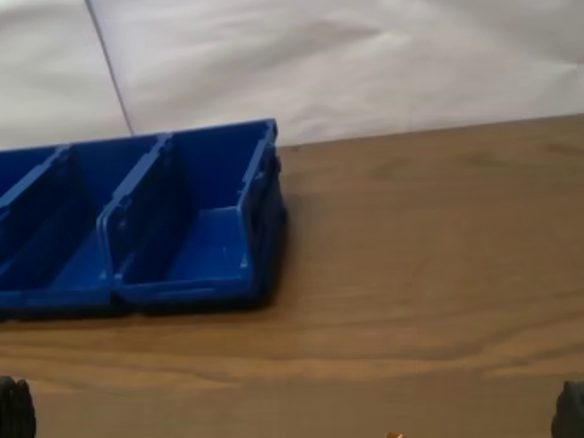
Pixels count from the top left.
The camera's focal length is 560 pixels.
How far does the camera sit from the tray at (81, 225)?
19.7 in
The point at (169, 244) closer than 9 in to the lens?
No
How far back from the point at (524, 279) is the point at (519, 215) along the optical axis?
2.5 in
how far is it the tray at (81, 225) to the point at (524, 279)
14.4 in
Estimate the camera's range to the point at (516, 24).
21.0 in
